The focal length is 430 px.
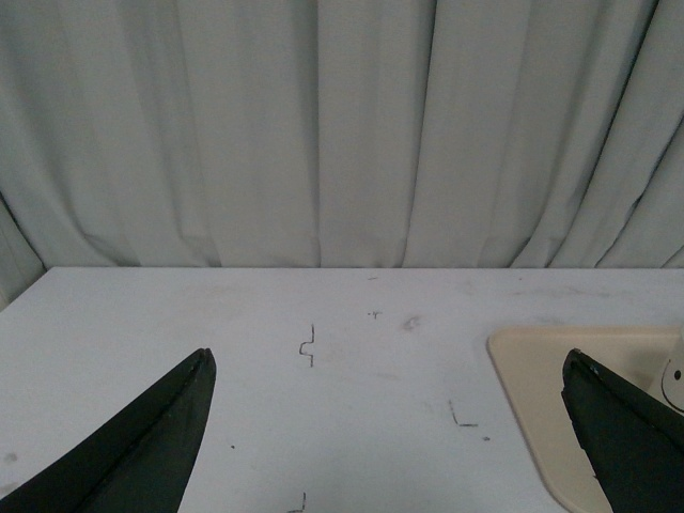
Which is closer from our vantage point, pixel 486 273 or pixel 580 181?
pixel 580 181

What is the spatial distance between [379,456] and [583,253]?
1.433 ft

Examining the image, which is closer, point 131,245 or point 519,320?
point 519,320

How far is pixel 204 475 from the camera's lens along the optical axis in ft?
1.144

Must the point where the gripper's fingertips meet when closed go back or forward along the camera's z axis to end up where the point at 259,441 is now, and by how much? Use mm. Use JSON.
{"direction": "forward", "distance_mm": 275}

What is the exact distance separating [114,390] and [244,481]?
178 millimetres

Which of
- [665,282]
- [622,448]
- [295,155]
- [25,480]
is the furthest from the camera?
[665,282]

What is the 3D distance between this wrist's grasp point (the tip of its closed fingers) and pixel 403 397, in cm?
34.4

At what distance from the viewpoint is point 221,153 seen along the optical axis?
500 mm

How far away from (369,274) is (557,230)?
0.870 ft

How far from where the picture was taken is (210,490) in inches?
13.31

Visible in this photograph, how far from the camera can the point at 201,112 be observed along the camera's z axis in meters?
0.470

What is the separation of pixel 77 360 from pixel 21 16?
36.0 centimetres

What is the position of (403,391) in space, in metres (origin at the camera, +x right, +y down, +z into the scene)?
(0.062, 0.129, 0.428)

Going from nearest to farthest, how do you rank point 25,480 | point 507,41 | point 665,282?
point 25,480, point 507,41, point 665,282

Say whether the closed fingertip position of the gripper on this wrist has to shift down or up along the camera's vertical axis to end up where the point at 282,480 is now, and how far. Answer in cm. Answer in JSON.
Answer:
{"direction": "down", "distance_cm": 15.6}

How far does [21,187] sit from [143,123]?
0.660 feet

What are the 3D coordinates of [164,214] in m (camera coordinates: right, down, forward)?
(-0.231, -0.063, 0.553)

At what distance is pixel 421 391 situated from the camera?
0.428 metres

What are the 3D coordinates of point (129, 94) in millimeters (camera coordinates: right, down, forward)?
(-229, -182, 457)

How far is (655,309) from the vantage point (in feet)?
1.788

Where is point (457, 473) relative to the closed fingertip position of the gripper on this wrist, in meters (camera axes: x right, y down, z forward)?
(0.087, 0.153, 0.249)

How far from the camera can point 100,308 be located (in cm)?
54.5

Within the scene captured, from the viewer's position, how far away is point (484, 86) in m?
0.461

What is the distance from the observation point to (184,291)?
0.579 m

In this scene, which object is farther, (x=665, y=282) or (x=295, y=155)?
(x=665, y=282)

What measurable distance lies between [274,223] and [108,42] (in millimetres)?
265
